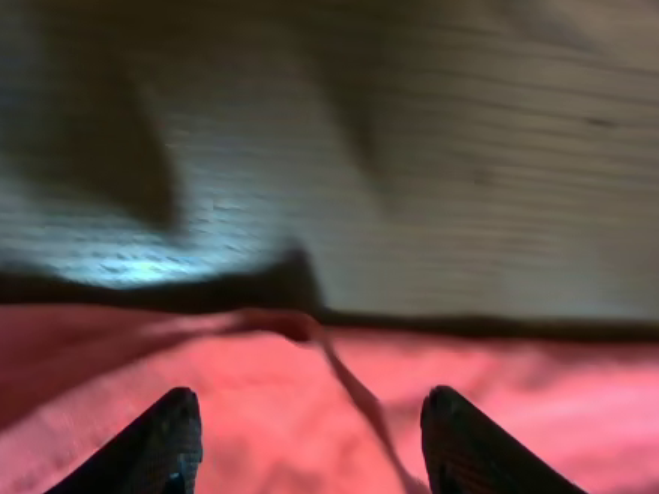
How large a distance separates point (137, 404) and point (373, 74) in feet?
0.317

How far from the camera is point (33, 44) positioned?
8.9cm

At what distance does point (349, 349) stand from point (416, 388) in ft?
0.090

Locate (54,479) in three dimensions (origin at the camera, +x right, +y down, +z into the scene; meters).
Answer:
(-0.063, 0.053, 0.109)

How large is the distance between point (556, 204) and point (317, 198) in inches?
2.97

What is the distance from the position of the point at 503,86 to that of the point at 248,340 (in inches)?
3.66

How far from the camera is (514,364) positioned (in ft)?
0.531

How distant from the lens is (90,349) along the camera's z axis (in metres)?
0.113

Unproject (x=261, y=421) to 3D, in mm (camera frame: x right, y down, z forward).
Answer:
(-19, 49, 136)

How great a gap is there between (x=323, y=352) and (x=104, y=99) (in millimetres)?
84

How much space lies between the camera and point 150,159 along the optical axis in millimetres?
106

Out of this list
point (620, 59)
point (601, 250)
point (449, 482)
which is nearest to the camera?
point (449, 482)

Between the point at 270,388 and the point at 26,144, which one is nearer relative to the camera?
the point at 26,144

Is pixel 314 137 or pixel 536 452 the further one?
pixel 536 452

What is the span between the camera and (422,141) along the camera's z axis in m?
0.125

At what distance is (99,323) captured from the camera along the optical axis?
0.377ft

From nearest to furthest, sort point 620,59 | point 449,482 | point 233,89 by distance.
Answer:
point 449,482
point 233,89
point 620,59

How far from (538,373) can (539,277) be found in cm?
3.3

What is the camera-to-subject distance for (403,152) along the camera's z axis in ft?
0.407

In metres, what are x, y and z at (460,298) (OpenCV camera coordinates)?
(0.040, 0.016, 0.152)

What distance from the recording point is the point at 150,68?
98 mm

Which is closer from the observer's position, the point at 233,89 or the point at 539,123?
the point at 233,89

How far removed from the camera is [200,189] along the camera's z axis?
0.367 feet
